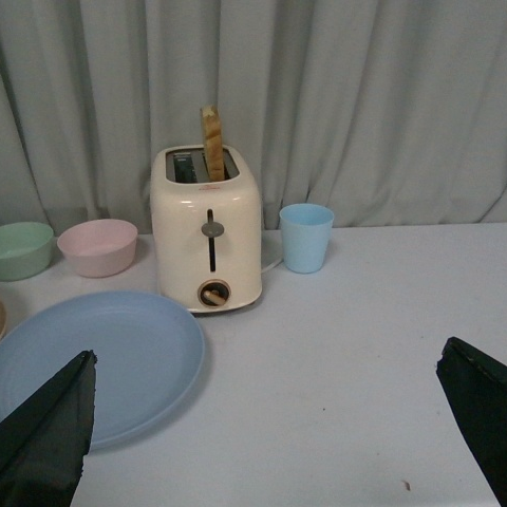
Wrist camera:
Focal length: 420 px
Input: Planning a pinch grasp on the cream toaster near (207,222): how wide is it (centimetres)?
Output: Somewhere near 12.7 cm.
